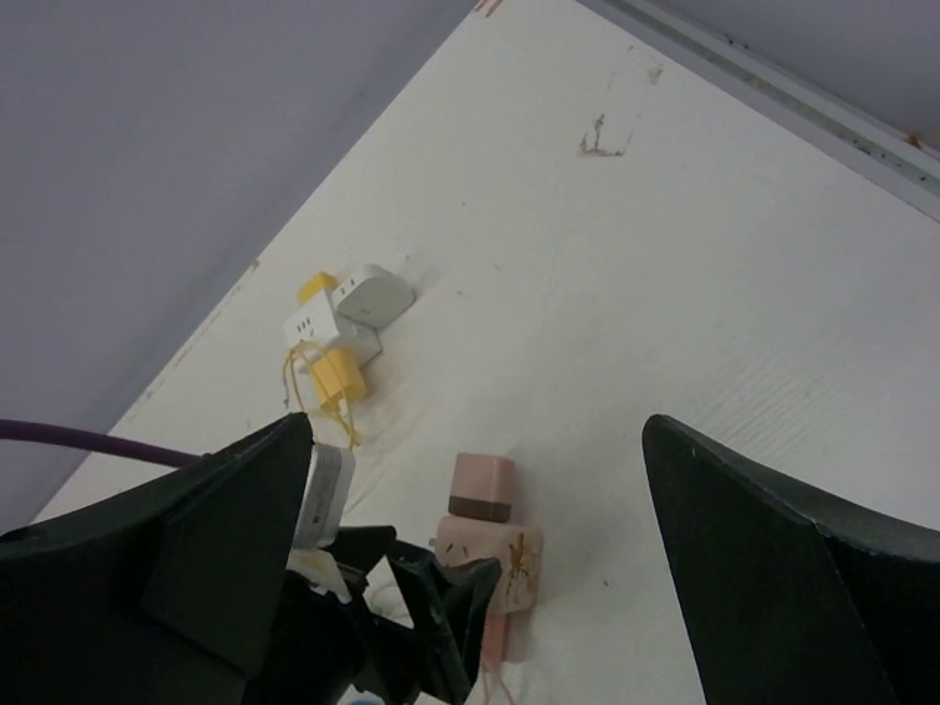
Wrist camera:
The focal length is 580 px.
**is the pink socket block near (481, 488) thinner than 0.077 metres across
(yes/no)**
yes

